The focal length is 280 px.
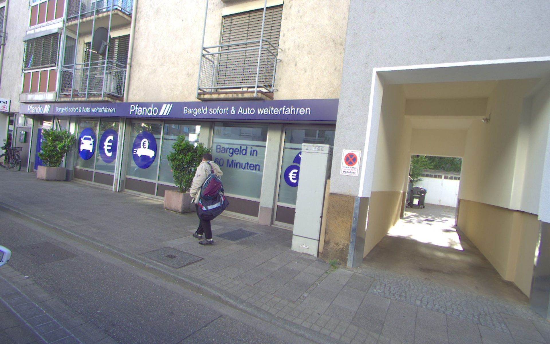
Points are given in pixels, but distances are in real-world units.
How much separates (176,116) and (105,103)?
340 centimetres

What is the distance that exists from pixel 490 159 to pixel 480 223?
180 cm

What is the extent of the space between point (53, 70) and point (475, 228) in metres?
15.8

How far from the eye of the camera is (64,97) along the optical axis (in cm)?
1056

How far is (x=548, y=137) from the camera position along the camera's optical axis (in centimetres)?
401

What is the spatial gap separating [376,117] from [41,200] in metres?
8.23

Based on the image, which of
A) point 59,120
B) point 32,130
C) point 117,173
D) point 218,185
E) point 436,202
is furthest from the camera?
point 436,202

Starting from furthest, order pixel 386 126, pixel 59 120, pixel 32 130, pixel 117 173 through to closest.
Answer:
pixel 32 130, pixel 59 120, pixel 117 173, pixel 386 126

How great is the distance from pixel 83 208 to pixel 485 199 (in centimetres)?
989

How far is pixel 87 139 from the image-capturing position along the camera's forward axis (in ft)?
35.7

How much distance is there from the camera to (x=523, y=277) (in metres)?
4.53

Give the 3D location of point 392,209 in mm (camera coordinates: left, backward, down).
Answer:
(-3581, -8733, 886)

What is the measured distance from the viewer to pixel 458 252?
688 cm

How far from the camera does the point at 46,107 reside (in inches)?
444

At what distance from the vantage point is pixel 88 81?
973 centimetres

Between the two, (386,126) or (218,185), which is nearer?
(218,185)

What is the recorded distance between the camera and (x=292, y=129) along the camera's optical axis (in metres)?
6.79

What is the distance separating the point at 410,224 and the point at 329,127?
7.04 meters

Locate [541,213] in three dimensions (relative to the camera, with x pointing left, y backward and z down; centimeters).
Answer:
(-358, -382, 43)

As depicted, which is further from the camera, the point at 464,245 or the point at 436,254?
the point at 464,245

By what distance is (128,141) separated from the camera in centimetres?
969

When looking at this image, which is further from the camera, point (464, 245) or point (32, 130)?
point (32, 130)

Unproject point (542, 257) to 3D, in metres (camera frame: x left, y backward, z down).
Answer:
(-3.44, -3.66, 0.97)
